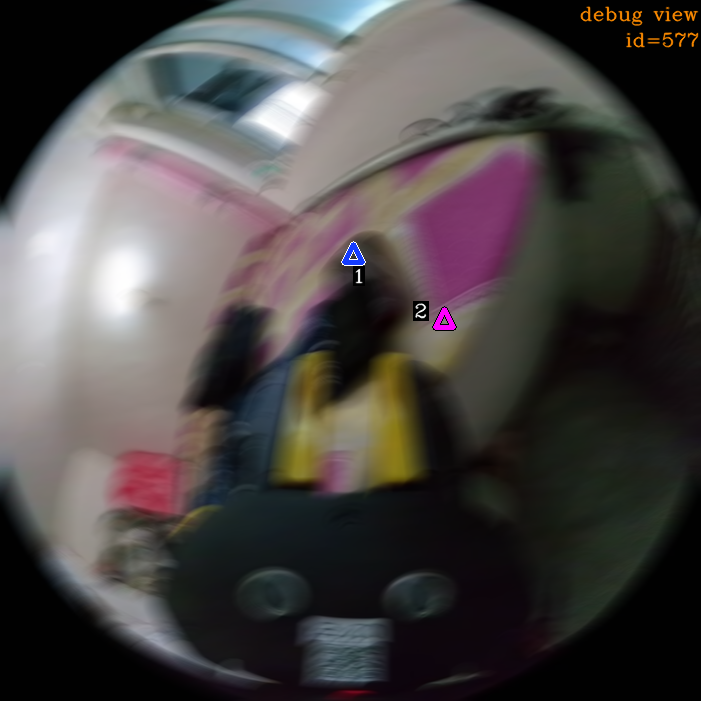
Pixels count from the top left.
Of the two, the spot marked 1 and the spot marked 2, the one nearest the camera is the spot marked 2.
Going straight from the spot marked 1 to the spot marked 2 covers 17cm.
